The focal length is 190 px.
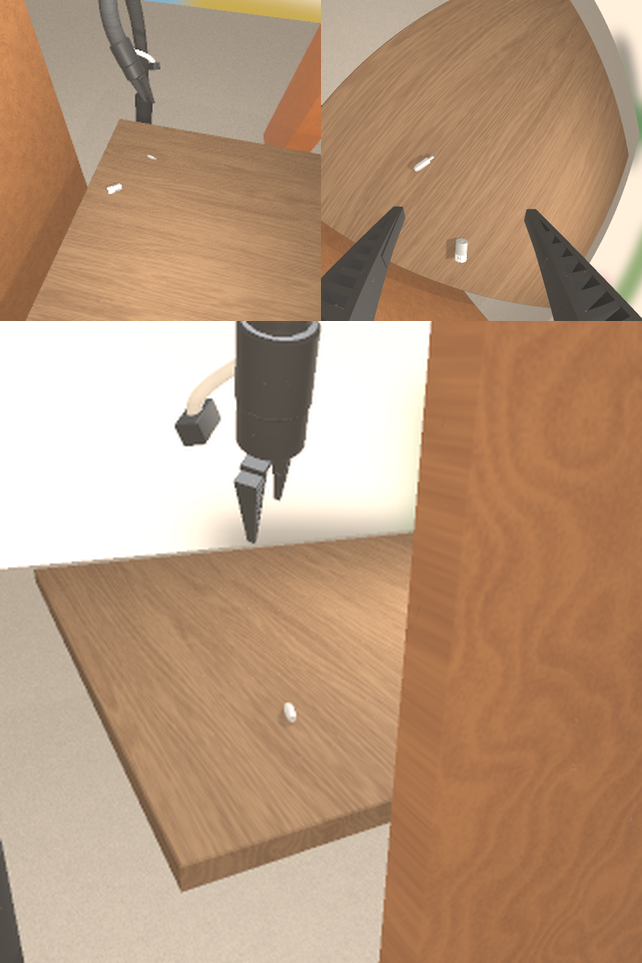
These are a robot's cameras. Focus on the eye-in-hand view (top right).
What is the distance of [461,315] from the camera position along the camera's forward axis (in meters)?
0.797

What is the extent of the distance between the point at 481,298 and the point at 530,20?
2370 millimetres

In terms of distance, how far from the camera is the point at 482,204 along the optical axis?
42.2cm

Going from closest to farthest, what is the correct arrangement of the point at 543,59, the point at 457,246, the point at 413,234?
1. the point at 413,234
2. the point at 457,246
3. the point at 543,59

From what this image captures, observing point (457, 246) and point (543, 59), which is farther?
point (543, 59)

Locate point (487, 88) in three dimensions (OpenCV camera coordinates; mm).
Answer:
(14, -151, 390)

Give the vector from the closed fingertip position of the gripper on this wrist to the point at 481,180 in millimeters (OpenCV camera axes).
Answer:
(9, 13, 312)

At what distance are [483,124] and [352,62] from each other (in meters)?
1.112

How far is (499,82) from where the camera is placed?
15.90 inches

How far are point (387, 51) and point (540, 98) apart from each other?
0.378 m

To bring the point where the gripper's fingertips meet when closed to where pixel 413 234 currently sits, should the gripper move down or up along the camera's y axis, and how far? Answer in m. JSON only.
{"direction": "down", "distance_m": 0.115}

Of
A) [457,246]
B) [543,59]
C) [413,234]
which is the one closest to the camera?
[413,234]

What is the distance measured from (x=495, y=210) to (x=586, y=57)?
2.151 feet

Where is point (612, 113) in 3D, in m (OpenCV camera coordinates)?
(0.634, -0.226, 0.775)

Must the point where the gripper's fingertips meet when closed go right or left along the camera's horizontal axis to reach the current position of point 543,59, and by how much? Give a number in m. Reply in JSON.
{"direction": "right", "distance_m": 0.183}

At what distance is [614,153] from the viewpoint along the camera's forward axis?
2.740 ft

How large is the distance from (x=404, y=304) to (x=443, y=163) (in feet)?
2.231

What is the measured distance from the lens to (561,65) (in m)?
0.518

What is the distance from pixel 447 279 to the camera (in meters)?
0.399

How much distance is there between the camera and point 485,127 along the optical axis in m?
0.399

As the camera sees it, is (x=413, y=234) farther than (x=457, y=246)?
No

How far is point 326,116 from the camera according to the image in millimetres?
235

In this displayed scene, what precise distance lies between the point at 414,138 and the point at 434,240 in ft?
0.686

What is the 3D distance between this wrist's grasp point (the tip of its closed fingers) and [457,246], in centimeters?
32.3

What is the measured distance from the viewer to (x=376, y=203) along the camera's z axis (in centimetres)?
30.0

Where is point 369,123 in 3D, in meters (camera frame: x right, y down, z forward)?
(-0.183, -0.061, 0.278)
